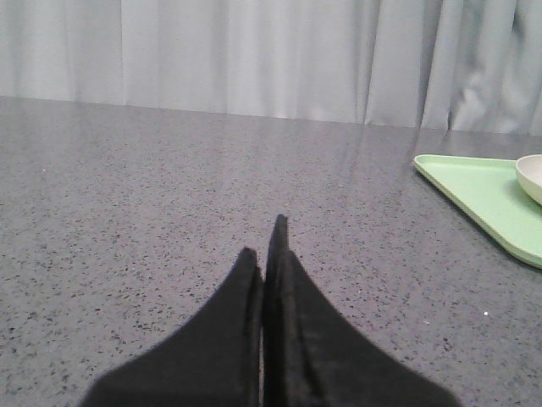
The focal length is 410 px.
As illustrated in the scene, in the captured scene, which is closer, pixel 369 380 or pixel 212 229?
pixel 369 380

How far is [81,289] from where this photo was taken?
25.9cm

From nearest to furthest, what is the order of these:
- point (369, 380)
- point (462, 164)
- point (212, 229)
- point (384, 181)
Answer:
point (369, 380) → point (212, 229) → point (384, 181) → point (462, 164)

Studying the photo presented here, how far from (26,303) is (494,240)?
0.359 m

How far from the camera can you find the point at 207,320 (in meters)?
0.079

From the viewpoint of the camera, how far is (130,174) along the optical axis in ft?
1.462

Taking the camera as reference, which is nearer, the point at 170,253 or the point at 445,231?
the point at 170,253

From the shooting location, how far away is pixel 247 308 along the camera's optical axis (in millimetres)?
87

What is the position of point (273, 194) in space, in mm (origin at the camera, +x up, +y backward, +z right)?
(-10, -425, 2)

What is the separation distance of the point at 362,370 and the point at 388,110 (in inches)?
30.22

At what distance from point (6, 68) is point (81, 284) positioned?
2.068 feet

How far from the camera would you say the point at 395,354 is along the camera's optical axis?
0.228m

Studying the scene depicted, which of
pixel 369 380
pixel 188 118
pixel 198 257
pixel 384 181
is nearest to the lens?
pixel 369 380

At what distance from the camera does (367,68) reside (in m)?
0.758

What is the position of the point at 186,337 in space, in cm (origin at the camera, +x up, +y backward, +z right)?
(-2.6, -7.2, -1.5)

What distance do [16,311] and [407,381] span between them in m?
0.245

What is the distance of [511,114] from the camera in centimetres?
80.7

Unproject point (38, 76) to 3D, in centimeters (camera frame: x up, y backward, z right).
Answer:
(18.8, -73.1, -40.7)

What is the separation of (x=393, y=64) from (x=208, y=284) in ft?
1.995

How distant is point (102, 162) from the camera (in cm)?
47.5

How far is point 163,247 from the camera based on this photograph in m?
0.313

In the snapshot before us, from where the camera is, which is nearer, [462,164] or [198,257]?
[198,257]

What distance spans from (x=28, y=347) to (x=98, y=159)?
11.73 inches
